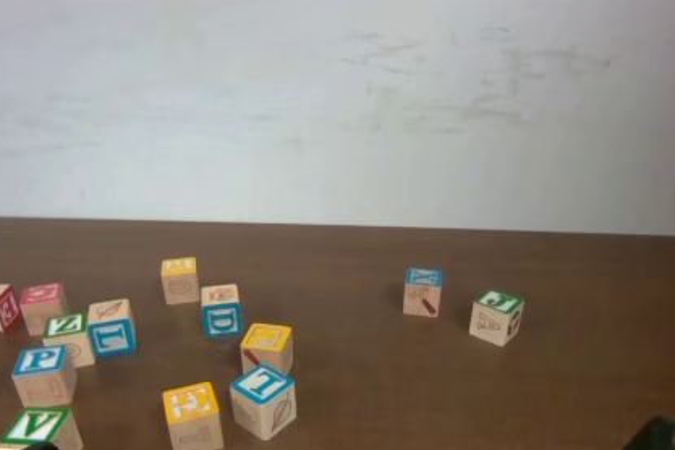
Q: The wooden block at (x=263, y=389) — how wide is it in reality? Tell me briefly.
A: The wooden block at (x=263, y=389): about 4.6 centimetres.
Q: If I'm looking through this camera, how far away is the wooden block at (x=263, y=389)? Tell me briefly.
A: Looks like 33.3 centimetres.
